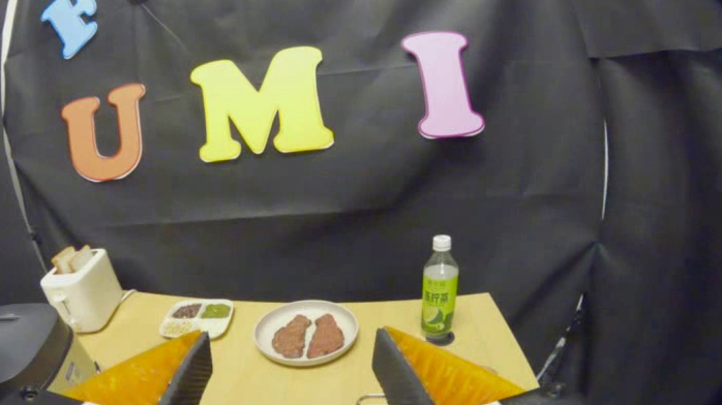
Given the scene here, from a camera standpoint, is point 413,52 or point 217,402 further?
point 413,52

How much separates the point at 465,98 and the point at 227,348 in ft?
2.75

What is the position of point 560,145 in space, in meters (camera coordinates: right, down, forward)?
(0.554, -0.173, 0.771)

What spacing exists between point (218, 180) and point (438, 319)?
0.65 metres

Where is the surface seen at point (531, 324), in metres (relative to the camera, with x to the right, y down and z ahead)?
(0.558, 0.419, 0.876)

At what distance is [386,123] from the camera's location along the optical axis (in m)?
0.79

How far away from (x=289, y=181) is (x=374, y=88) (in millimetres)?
341

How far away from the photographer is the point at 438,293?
21.34 inches

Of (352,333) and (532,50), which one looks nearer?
(352,333)

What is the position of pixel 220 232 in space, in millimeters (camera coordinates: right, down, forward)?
(-371, 93, 824)

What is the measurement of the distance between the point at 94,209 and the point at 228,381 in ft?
2.39

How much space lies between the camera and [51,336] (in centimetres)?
26.6

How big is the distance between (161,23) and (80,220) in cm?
73.0

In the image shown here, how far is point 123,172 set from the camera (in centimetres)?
75.5

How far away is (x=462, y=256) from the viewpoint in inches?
33.64

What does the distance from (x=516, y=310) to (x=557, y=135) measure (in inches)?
22.26

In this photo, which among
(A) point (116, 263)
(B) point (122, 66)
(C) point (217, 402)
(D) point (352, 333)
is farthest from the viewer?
(A) point (116, 263)

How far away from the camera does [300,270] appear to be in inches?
33.82

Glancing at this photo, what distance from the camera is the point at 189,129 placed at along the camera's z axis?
2.506 feet

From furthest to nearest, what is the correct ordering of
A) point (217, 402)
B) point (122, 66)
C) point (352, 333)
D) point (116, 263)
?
point (116, 263) → point (122, 66) → point (352, 333) → point (217, 402)

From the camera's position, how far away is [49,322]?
286 mm

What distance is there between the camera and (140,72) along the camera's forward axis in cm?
70.3

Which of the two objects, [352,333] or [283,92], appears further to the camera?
[283,92]
